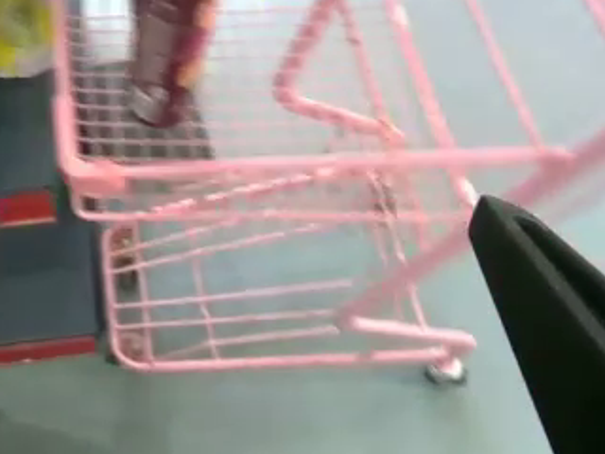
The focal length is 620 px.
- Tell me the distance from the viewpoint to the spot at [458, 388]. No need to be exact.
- I'd say 123 cm.
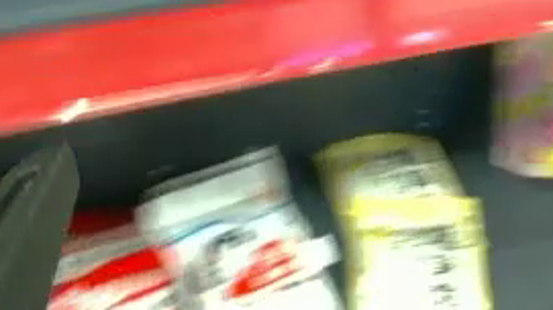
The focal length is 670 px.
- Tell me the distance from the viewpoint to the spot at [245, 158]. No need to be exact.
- I'd say 79 cm.
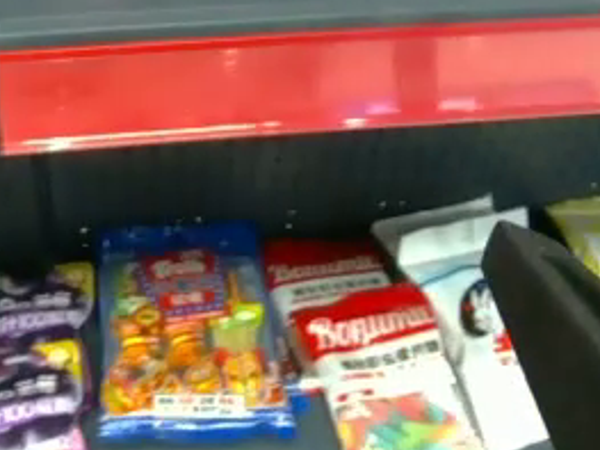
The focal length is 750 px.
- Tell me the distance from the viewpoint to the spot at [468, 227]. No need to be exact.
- I'd say 76 cm.
